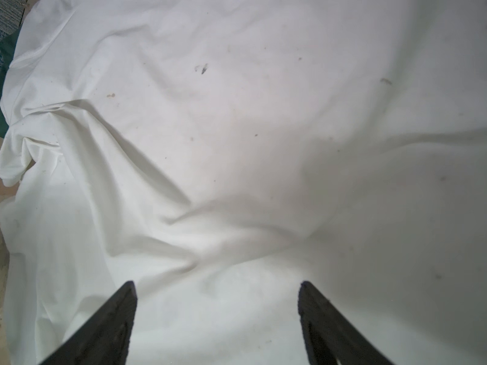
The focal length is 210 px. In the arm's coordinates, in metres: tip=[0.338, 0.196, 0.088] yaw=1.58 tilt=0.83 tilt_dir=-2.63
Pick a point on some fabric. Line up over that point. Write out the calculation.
Fabric: at (260, 146)
Spot straight below the gripper: (258, 272)
Error right in the image: about 0.009 m
Error up in the image: about 0.090 m
Image right, in the arm's axes = (cos(yaw), sin(yaw)) = (cos(1.58), sin(1.58)) = (-0.009, 1.000)
Image up, in the arm's axes = (-sin(yaw), cos(yaw)) = (-1.000, -0.009)
Move = error right * image right + error up * image up = 0.009 * (-0.009, 1.000) + 0.090 * (-1.000, -0.009) = (-0.090, 0.008) m
New position = tip + move = (0.338, 0.196) + (-0.090, 0.008) = (0.248, 0.204) m
Distance to move = sqrt((-0.090)^2 + 0.008^2) = 0.090 m
Lined up before moving (within 0.02 m)? 0.090 >= 0.02, so no
